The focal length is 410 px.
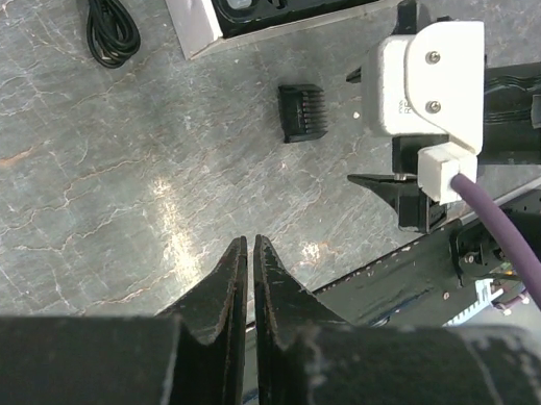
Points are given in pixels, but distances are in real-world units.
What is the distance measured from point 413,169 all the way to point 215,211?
0.613 feet

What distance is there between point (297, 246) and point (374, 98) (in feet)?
0.72

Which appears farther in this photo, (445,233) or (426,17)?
(445,233)

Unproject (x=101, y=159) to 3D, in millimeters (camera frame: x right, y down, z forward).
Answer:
(-119, -30, 283)

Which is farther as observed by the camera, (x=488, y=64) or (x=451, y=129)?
(x=488, y=64)

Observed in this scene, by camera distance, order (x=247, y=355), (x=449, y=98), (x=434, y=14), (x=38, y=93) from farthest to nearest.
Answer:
(x=434, y=14), (x=247, y=355), (x=38, y=93), (x=449, y=98)

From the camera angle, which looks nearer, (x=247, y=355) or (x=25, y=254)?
(x=25, y=254)

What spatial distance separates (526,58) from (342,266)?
406 mm

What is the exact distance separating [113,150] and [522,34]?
21.69 inches

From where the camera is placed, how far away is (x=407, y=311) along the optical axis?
0.46 m

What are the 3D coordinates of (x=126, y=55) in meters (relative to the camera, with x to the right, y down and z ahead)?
(-0.099, -0.102, 0.275)

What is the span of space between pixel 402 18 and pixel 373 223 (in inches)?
9.55

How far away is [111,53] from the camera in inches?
10.68

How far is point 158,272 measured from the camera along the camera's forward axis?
1.020 ft

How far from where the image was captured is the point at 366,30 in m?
0.40

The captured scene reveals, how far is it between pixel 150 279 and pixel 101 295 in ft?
0.12

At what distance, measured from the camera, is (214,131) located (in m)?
0.33

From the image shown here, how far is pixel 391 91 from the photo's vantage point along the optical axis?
16.8 cm

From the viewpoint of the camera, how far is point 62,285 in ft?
0.91

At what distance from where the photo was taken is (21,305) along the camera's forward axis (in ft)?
0.86

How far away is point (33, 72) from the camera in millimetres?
257

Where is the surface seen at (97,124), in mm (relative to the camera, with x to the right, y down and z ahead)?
(-121, -55, 280)

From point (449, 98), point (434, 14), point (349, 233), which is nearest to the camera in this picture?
point (449, 98)
